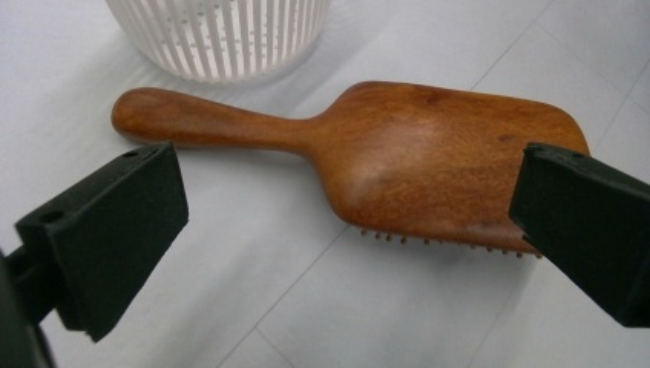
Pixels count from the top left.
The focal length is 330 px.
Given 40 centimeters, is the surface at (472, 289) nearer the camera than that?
yep
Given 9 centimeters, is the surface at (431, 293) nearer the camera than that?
nope
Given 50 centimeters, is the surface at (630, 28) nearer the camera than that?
yep
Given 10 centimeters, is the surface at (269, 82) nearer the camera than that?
nope
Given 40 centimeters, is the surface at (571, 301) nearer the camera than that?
yep
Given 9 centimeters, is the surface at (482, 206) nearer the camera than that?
nope
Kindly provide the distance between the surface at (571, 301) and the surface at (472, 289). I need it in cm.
6.2 centimeters
